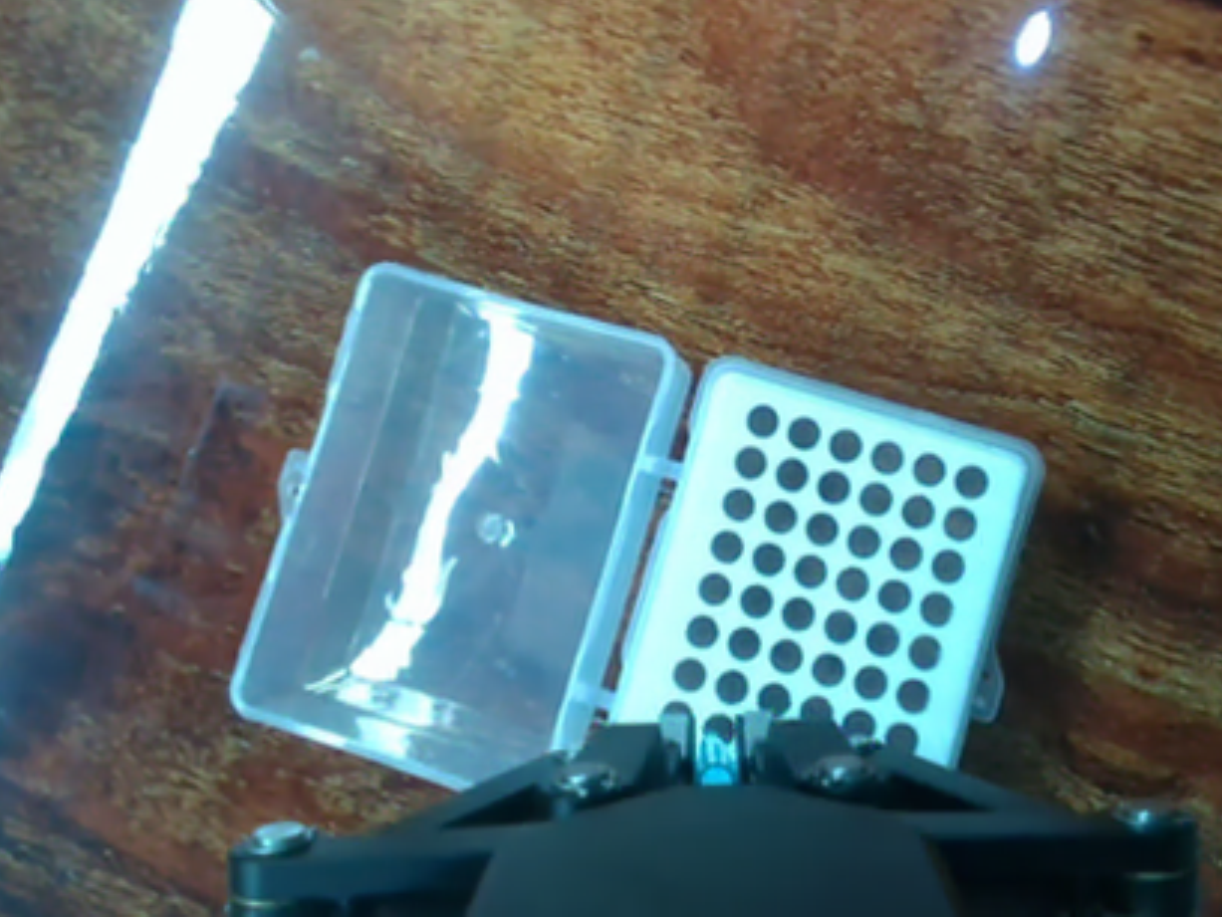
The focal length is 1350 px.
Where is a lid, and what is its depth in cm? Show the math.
Location: (461, 545)
Opposite edges: (395, 764), (538, 308)
Size in pixels = √((538 − 395)² + (764 − 308)²) = 478 px
Physical size ≈ 13.0 cm
Depth = focal length × physical size / size in pixels = 1350 × 13.0 / 478 = 36.7 cm
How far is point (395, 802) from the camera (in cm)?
37.5
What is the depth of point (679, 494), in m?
0.328
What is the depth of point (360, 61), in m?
0.393
